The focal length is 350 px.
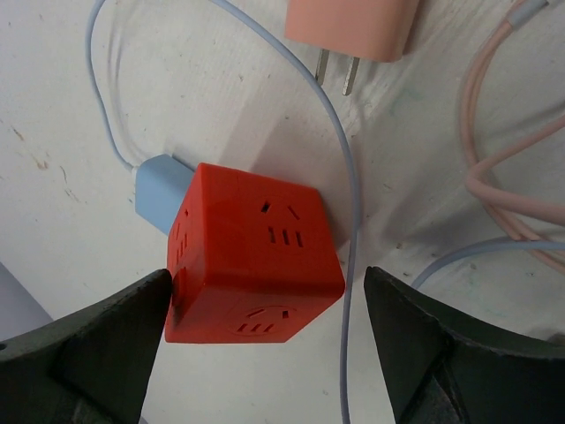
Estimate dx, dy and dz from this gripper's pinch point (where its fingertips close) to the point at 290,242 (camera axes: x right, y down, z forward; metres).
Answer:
(0.009, -0.013, -0.012)

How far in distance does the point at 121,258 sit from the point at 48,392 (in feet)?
0.870

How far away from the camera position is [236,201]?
13.6 centimetres

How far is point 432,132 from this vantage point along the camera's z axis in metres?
0.133

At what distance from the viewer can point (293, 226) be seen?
0.143 meters

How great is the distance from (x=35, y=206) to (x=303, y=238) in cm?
35.8

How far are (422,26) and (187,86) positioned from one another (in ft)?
0.403

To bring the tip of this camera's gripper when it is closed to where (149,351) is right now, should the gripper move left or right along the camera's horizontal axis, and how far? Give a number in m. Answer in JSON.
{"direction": "left", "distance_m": 0.041}

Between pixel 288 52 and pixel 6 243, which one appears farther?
pixel 6 243

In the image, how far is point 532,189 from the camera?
0.405 feet

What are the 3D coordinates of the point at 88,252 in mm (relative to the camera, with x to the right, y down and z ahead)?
(-201, 38, 344)

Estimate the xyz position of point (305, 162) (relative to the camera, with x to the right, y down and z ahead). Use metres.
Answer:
(0.009, -0.025, 0.169)

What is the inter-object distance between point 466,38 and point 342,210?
8.6 cm

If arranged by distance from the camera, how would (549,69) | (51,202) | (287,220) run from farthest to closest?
(51,202)
(287,220)
(549,69)

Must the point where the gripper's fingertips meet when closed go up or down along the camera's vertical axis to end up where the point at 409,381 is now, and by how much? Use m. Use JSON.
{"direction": "down", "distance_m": 0.023}

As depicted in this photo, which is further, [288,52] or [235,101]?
[235,101]

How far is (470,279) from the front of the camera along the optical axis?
14.9cm

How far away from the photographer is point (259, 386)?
0.279 m

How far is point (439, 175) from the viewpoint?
0.138 m

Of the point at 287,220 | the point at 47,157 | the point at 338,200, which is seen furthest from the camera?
the point at 47,157

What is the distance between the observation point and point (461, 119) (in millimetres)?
126

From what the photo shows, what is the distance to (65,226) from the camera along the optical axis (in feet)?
1.142

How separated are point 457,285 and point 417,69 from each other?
9.4 centimetres

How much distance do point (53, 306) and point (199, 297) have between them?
0.484m

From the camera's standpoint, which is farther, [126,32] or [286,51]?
[126,32]

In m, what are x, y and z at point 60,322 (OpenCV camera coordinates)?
(-0.058, 0.027, 0.086)

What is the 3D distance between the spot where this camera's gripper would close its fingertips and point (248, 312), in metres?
0.022
